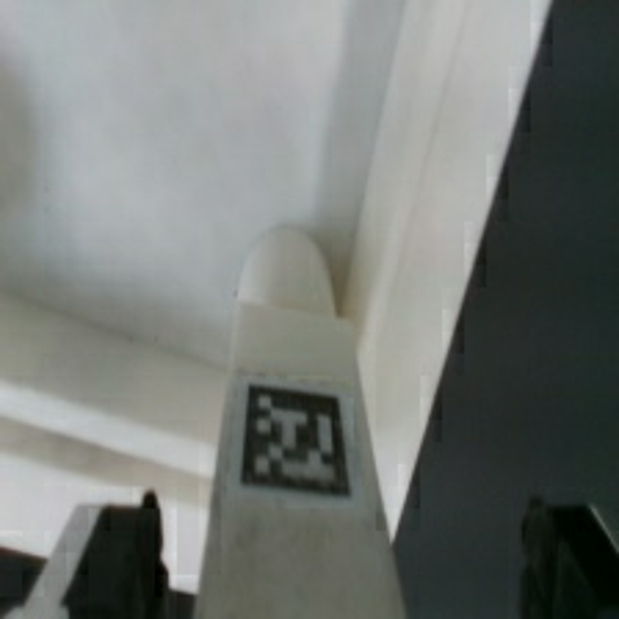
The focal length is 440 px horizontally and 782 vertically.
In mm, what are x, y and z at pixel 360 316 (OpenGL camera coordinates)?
(14, -2, -132)

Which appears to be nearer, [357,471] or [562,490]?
[357,471]

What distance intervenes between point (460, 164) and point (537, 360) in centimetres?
8.2

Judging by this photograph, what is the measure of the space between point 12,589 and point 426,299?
17.2 cm

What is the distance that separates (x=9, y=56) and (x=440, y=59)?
0.117 m

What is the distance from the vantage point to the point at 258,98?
0.132 metres

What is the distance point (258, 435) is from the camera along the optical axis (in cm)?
9.0

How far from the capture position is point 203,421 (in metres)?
0.135

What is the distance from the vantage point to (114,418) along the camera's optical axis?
0.414 ft

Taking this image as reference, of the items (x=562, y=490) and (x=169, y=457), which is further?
(x=562, y=490)

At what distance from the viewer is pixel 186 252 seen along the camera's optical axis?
0.470 feet

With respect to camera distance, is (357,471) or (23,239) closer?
(357,471)

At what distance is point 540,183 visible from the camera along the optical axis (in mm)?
152

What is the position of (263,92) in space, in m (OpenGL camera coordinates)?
(-0.015, 0.036, -0.132)

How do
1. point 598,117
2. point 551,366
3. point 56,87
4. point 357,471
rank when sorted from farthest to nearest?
point 551,366 > point 598,117 > point 56,87 > point 357,471

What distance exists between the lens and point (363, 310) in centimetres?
13.0

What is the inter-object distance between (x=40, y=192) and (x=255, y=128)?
66mm

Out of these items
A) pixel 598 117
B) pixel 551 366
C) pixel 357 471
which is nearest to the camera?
pixel 357 471

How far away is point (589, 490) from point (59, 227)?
0.221 meters

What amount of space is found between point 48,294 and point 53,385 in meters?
0.026

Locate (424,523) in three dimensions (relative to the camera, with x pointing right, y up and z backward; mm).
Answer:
(48, -54, -190)

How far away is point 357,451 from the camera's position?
3.59 inches

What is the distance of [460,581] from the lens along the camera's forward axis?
202 millimetres
